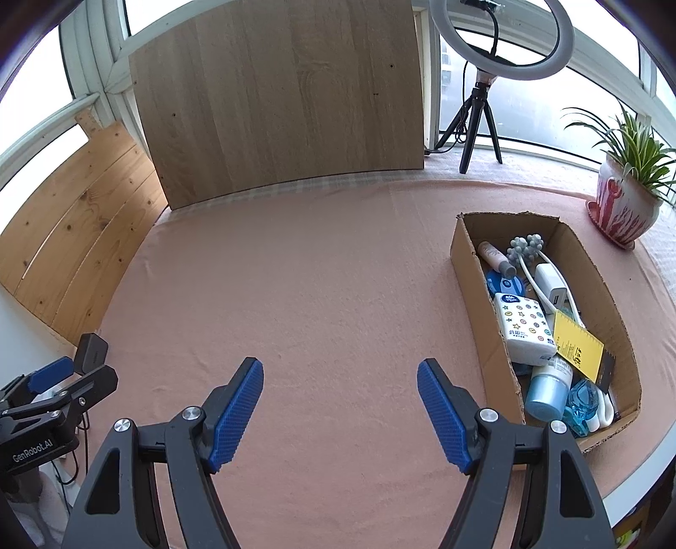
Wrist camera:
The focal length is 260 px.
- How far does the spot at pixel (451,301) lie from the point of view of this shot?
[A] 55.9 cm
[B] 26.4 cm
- B
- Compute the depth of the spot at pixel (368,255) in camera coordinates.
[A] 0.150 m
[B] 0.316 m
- B
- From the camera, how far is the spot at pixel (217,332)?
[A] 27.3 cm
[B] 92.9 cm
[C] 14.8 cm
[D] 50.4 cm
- A
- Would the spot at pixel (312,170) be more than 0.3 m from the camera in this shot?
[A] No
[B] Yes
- B
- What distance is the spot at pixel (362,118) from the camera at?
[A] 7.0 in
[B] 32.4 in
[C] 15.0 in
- C
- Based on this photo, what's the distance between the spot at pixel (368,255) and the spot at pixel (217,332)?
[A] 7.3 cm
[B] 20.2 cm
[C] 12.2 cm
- B
